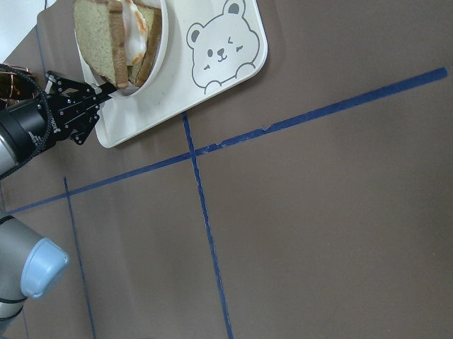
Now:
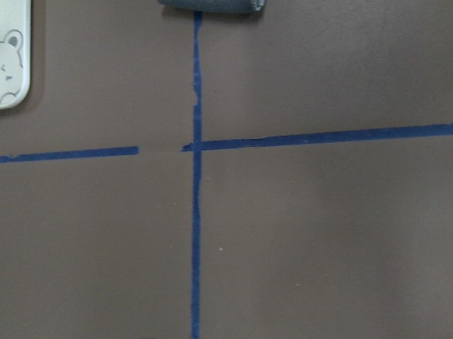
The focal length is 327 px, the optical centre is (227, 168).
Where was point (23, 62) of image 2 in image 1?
[252, 25]
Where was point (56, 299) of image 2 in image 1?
[363, 269]
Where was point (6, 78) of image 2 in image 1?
[237, 50]
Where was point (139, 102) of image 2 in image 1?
[433, 12]
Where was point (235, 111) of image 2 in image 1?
out of view
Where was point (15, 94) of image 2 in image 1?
[252, 63]
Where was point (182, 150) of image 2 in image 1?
out of view
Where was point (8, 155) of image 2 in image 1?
[260, 128]
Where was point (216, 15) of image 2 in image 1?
out of view
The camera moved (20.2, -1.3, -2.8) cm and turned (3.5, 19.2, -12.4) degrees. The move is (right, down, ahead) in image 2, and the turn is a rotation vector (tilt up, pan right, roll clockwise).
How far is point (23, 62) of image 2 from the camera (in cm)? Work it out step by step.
Match in image 1: (252, 25)
Lens distortion: small
Corrected for the turn = (252, 25) rotated by (-3.5, -19.2, 12.4) degrees = (170, 43)
Disparity in x = 170 − 23 = 147 px
Pixels from centre = 170 − 227 = -57 px
Depth = (focal length × move right − pixels from centre × move ahead) ÷ disparity = (327 × 20.2 − (-57) × (-2.8)) ÷ 147 = (6605.4 − 159.6) ÷ 147 = 6445.8 ÷ 147 = 43.8 cm
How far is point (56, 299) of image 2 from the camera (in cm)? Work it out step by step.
Match in image 1: (363, 269)
Lens distortion: small
Corrected for the turn = (363, 269) rotated by (-3.5, -19.2, 12.4) degrees = (223, 298)
Disparity in x = 223 − 56 = 167 px
Pixels from centre = 223 − 227 = -4 px
Depth = (focal length × move right − pixels from centre × move ahead) ÷ disparity = (327 × 20.2 − (-4) × (-2.8)) ÷ 167 = (6605.4 − 11.2) ÷ 167 = 6594.2 ÷ 167 = 39.5 cm
